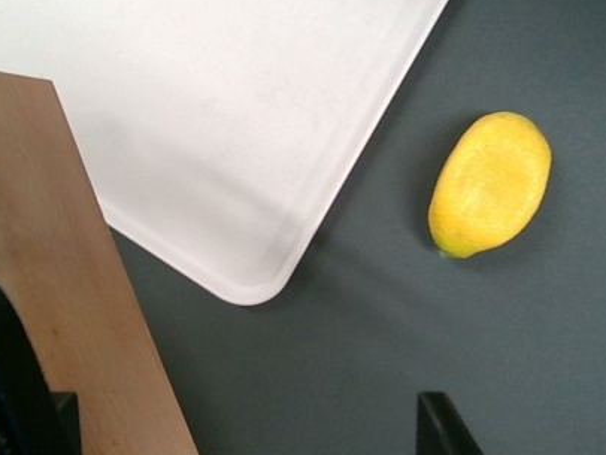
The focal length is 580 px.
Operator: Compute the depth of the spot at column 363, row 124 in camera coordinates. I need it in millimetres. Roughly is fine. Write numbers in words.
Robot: Three hundred fifty-six millimetres
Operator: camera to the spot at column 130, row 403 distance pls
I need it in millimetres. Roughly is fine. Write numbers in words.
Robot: One hundred ninety-four millimetres
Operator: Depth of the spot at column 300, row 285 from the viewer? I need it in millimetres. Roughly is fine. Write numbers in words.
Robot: Three hundred eighty-two millimetres
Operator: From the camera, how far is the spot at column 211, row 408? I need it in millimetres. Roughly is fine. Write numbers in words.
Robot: Four hundred eleven millimetres
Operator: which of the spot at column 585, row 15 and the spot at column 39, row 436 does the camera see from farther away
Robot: The spot at column 585, row 15
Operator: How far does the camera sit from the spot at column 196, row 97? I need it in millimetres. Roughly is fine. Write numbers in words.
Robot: Three hundred seventy-six millimetres
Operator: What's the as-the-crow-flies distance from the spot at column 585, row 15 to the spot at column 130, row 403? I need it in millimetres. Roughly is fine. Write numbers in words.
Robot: Three hundred nine millimetres
